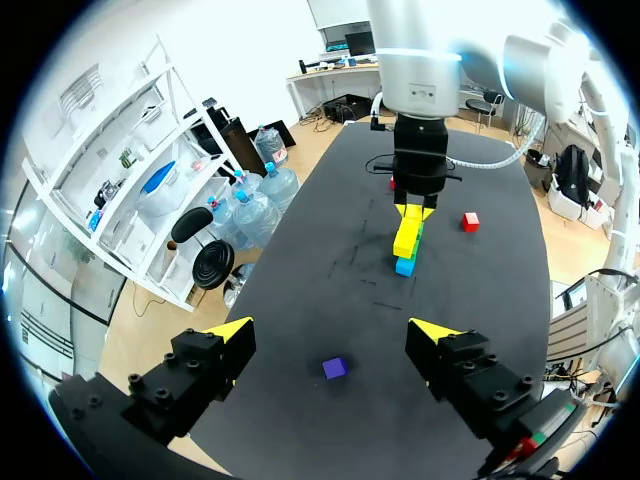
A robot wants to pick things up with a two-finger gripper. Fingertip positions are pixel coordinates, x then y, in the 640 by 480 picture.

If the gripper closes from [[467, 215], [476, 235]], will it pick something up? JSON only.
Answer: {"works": true}

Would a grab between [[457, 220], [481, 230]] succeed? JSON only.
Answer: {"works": true}

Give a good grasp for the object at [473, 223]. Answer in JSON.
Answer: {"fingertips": [[457, 214], [481, 235]]}

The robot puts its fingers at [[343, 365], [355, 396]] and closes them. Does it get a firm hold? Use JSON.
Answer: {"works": false, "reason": "finger_hits_object"}

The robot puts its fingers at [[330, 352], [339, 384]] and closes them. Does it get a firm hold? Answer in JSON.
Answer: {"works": true}

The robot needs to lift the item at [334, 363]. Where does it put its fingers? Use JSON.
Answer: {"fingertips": [[322, 372], [352, 363]]}

